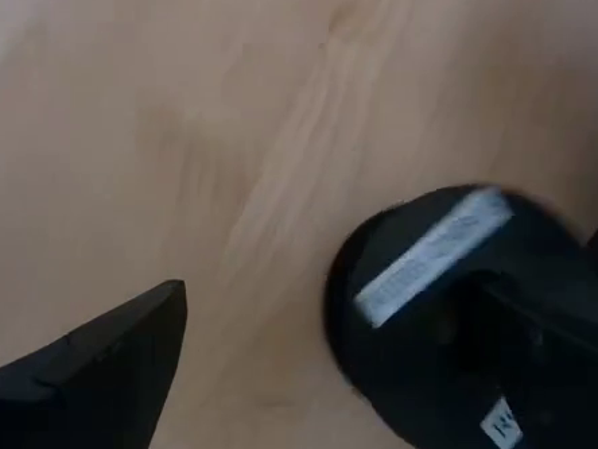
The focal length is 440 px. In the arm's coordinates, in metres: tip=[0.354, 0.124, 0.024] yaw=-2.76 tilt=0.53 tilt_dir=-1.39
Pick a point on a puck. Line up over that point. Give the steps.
Puck: pixel (446, 295)
Where the gripper would land: (313, 301)
Gap right in the picture ≈ 0.027 m
Gap up in the picture ≈ 0.001 m
Picture right, in the arm's axes = (cos(yaw), sin(yaw)) = (cos(-2.76), sin(-2.76)) = (-0.928, -0.372)
Picture up, in the arm's axes = (-sin(yaw), cos(yaw)) = (0.372, -0.928)
Move = gap right * picture right + gap up * picture up = 0.027 * (-0.928, -0.372) + 0.001 * (0.372, -0.928) = (-0.025, -0.011) m
New position = tip + move = (0.354, 0.124) + (-0.025, -0.011) = (0.329, 0.113) m
Length of the move = sqrt((-0.025)^2 + (-0.011)^2) = 0.027 m
Lined up before moving (within 0.02 m)? 0.027 >= 0.02, so no
